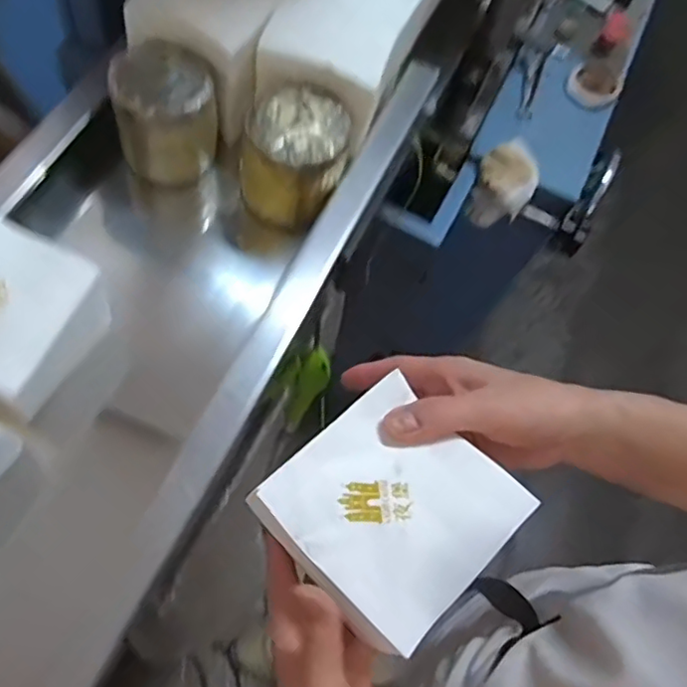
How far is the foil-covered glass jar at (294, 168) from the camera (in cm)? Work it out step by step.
Edge pixels: (291, 85), (291, 234)
Actual size ≈ 14.0 cm
Size in pixels = 234 - 85 = 149 px
Focal length ≈ 610 px
Distance from the camera = focal length · actual size / size in pixels = 610 · 14.0 / 149 = 57.3 cm
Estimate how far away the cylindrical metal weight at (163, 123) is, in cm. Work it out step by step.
Edge pixels: (163, 41), (163, 187)
Actual size ≈ 14.1 cm
Size in pixels = 187 - 41 = 146 px
Distance from the camera = focal length · actual size / size in pixels = 610 · 14.1 / 146 = 58.9 cm
